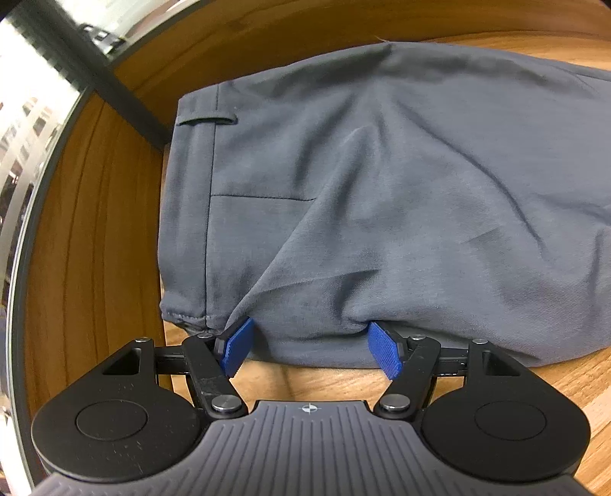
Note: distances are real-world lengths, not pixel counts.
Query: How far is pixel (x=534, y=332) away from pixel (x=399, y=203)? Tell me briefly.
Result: The distance is about 10cm.
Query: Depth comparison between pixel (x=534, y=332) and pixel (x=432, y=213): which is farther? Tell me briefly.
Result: It would be pixel (x=432, y=213).
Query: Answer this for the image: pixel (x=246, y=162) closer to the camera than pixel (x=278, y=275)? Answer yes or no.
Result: No.
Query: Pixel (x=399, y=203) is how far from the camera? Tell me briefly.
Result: I'd say 16cm.
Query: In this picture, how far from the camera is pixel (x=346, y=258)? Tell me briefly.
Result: Roughly 15cm from the viewpoint.
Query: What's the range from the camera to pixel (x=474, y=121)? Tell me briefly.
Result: It's roughly 16cm from the lens.
